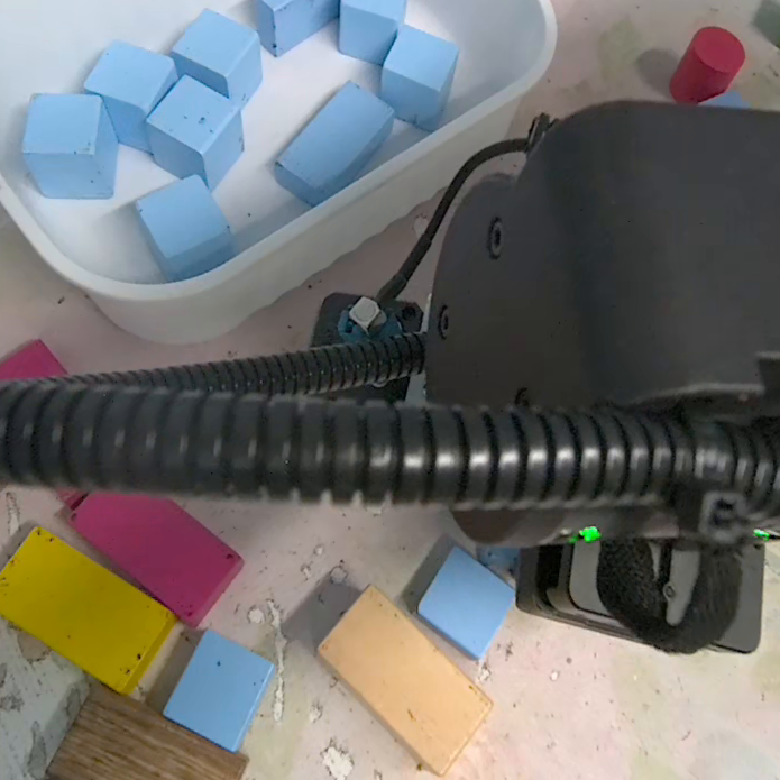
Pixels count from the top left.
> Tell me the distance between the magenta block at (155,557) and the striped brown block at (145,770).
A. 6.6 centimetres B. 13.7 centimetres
A. 6.6 centimetres
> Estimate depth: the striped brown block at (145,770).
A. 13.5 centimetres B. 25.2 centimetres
B. 25.2 centimetres
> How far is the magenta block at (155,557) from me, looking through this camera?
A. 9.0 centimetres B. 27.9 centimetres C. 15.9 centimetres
B. 27.9 centimetres
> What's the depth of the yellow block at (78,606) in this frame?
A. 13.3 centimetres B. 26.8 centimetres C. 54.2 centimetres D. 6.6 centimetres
B. 26.8 centimetres
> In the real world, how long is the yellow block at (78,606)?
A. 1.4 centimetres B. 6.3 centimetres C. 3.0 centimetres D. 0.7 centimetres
B. 6.3 centimetres
